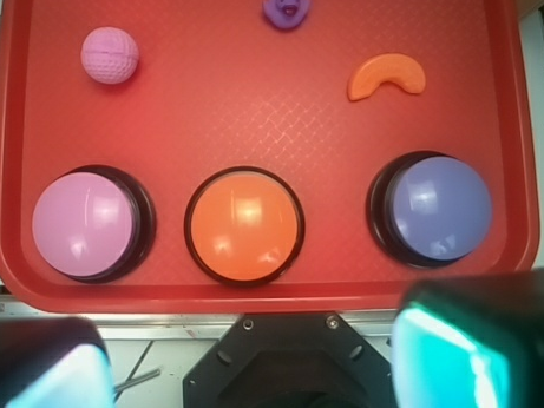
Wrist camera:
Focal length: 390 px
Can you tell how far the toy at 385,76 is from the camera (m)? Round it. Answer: 0.30 m
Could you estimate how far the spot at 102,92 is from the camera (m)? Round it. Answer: 0.30 m
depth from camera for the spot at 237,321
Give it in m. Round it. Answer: 0.28 m
